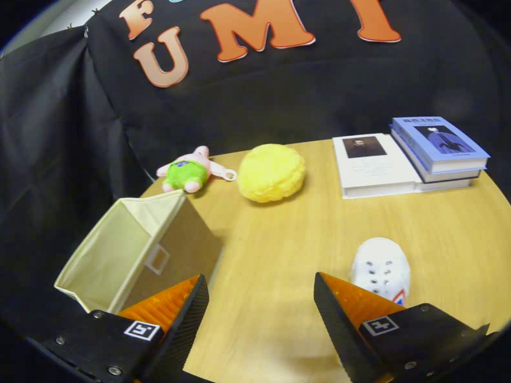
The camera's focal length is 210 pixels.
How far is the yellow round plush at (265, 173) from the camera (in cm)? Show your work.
Physical size ≈ 15.1 cm
Edge pixels: (238, 173), (304, 173)
Size in pixels = 304 − 238 = 66 px
Depth = focal length × physical size ÷ size in pixels = 210 × 15.1 ÷ 66 = 48.0 cm
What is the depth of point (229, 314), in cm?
29.5
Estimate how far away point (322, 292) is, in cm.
12.3
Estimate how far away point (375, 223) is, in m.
0.363
